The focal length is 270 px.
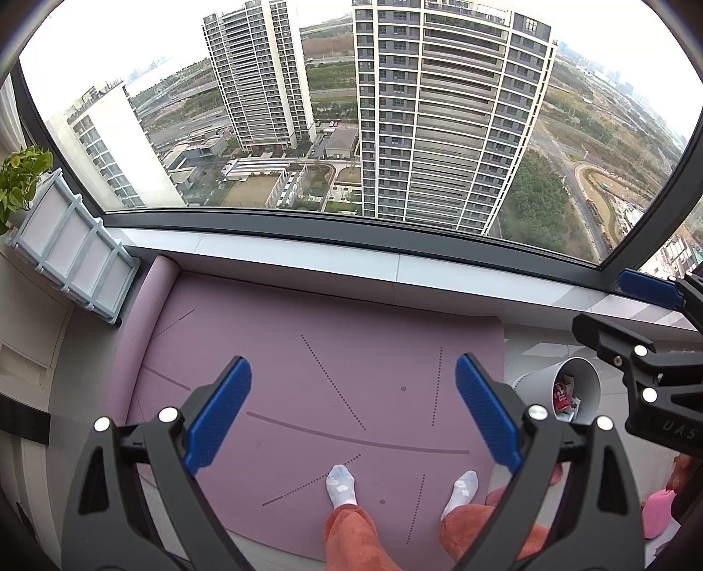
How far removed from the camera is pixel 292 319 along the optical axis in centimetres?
84.7

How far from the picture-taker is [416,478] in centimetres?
59.2

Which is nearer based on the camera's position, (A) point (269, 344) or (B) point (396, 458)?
(B) point (396, 458)

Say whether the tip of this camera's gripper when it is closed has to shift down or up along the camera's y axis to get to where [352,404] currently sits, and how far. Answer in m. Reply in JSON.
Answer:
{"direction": "down", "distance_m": 0.296}

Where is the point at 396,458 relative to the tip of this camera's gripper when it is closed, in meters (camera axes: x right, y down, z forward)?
(0.119, 0.433, 0.495)

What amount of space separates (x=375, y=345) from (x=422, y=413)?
0.247 meters

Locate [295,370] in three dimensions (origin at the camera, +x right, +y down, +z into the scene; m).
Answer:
(-0.171, 0.249, 0.764)

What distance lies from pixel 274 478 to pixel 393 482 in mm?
332

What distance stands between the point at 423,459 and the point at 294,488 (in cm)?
36.6

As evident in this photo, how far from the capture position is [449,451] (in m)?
0.623

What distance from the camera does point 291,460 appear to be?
0.632 metres

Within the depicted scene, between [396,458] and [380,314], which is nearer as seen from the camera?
[396,458]

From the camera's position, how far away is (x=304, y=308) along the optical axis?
865 mm

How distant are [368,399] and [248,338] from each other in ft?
1.384

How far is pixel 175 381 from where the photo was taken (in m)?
0.742

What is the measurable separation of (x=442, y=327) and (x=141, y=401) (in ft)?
3.598

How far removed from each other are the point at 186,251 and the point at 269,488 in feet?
2.746

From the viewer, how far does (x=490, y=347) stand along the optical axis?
768 millimetres

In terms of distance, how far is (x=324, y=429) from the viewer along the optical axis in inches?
26.62

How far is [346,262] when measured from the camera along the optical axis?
0.792 meters

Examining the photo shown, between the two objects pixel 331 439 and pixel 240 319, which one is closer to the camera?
pixel 331 439

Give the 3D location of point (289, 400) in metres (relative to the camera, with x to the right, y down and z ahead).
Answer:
(-0.183, 0.329, 0.719)

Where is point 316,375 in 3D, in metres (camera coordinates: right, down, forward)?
(-0.105, 0.258, 0.755)

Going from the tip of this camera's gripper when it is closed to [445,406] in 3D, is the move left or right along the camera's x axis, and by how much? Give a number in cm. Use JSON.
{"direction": "right", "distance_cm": 26.4}

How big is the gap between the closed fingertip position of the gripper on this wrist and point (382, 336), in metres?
0.694
